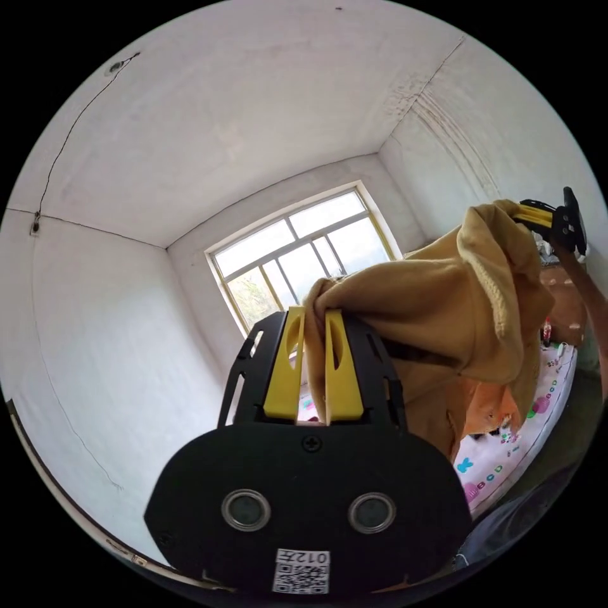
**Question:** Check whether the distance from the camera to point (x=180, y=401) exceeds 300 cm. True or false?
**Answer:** False.

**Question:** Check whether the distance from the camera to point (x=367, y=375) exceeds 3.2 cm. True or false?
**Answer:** True.

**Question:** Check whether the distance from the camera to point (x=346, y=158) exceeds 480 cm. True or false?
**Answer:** False.

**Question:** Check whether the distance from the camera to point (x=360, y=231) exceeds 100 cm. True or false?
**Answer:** True.

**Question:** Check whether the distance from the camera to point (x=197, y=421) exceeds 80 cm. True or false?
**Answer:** True.

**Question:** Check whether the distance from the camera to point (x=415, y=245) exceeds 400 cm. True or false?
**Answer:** False.

